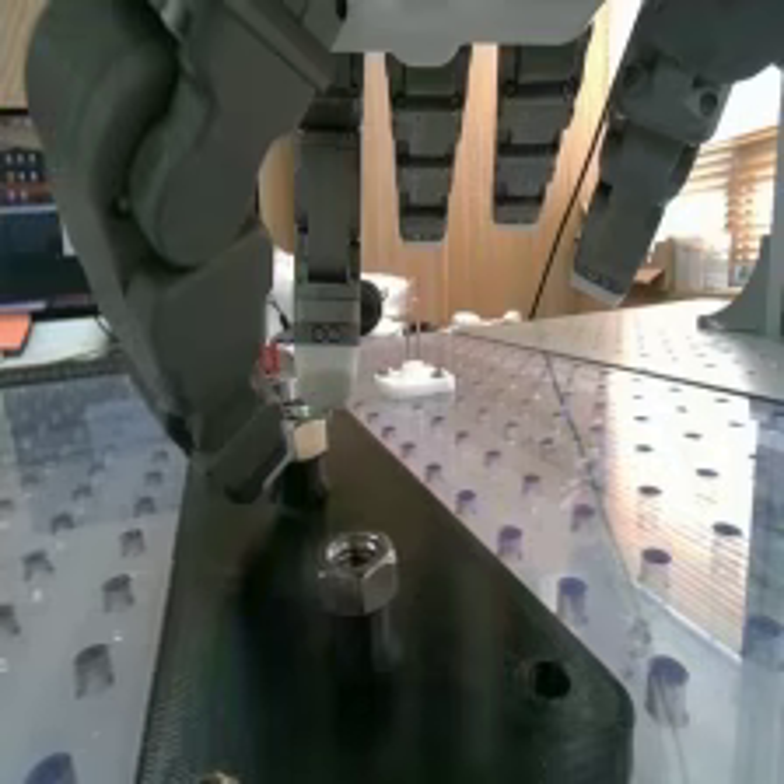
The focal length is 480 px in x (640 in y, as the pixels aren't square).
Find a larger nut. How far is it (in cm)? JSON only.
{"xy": [358, 572], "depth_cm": 7.5}
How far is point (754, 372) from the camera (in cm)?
27.0
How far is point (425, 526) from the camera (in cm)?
11.9
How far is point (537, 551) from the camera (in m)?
0.121
